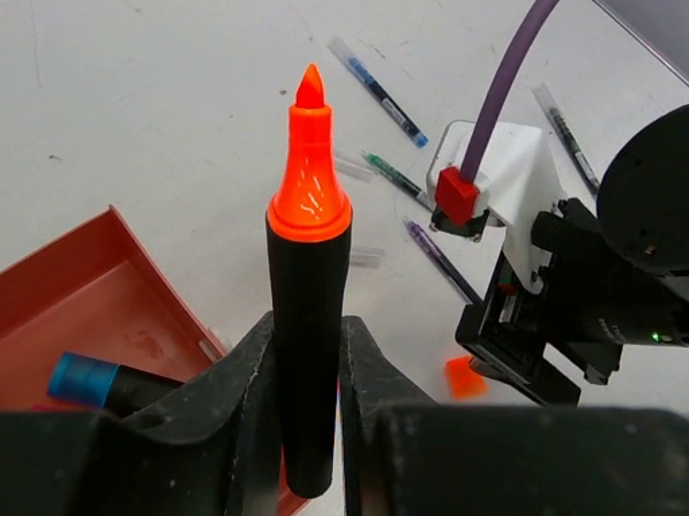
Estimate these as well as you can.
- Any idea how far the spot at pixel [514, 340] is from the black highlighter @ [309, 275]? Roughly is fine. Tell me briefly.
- roughly 7 in
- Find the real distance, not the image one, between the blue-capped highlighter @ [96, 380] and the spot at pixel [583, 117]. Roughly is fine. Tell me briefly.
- Around 20 in.
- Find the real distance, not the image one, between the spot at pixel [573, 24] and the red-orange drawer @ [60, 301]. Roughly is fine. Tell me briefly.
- My estimate is 23 in.
